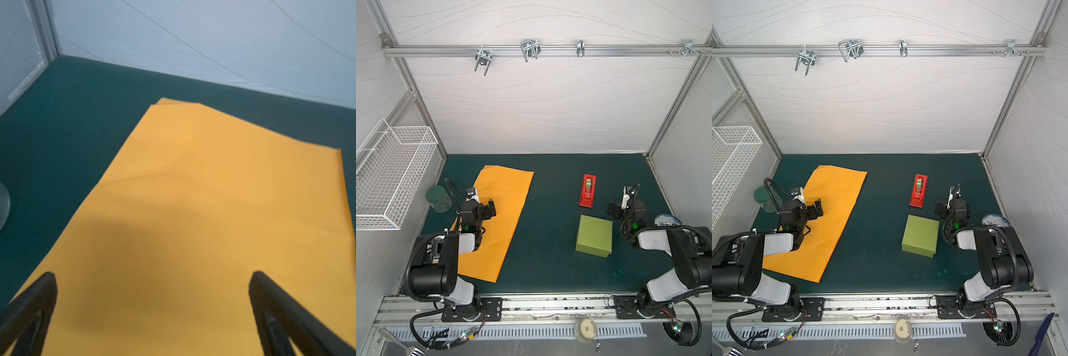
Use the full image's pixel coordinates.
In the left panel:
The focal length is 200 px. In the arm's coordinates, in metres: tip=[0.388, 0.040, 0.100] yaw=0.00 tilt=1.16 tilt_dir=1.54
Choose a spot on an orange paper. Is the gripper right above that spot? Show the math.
Orange paper: at (225, 200)
Spot straight below the gripper: (141, 312)
Error right in the picture ≈ 0.094 m
Error up in the picture ≈ 0.101 m
Picture right, in the arm's axes = (cos(yaw), sin(yaw)) = (cos(0.00), sin(0.00)) = (1.000, 0.000)
Picture up, in the arm's axes = (-sin(yaw), cos(yaw)) = (0.000, 1.000)
Move = error right * picture right + error up * picture up = 0.094 * (1.000, 0.000) + 0.101 * (0.000, 1.000) = (0.094, 0.101) m
Target = tip + move = (0.388, 0.040) + (0.094, 0.101) = (0.482, 0.141) m
Length of the move = sqrt(0.094^2 + 0.101^2) = 0.138 m
Lined up (within 0.02 m)? 0.138 >= 0.02, so no
